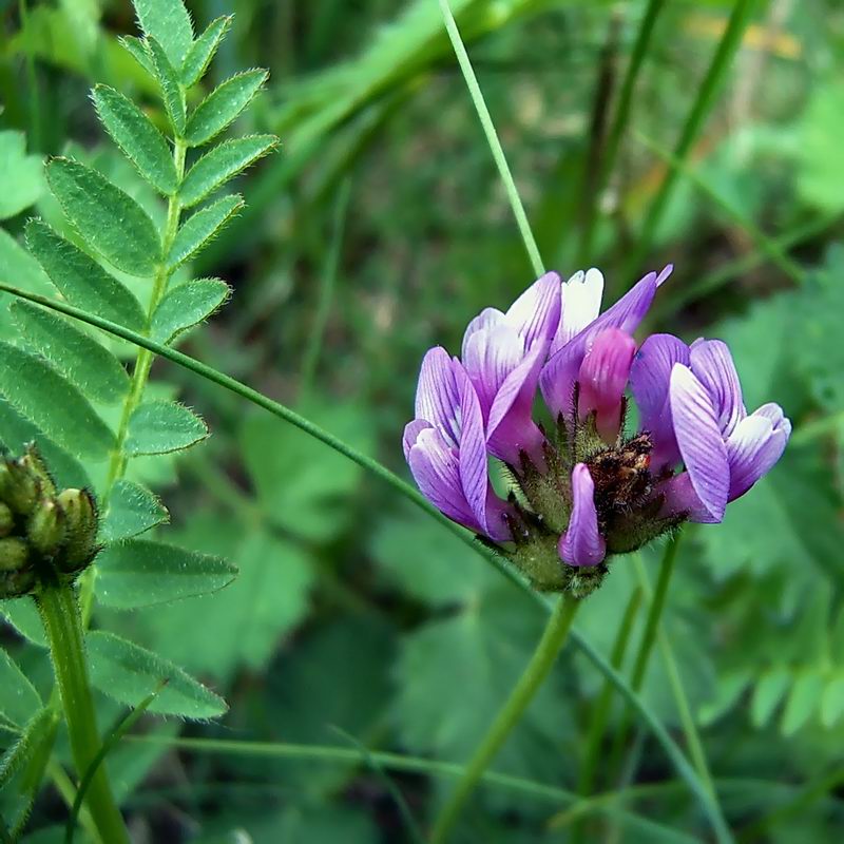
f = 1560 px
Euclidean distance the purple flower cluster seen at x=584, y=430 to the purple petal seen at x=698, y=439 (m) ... 0.011
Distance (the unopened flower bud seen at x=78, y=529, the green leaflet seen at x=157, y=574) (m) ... 0.016
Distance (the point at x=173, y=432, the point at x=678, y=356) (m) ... 0.035
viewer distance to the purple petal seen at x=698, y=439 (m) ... 0.099
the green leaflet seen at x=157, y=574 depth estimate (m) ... 0.108
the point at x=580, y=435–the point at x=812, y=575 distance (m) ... 0.058
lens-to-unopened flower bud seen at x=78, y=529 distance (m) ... 0.093
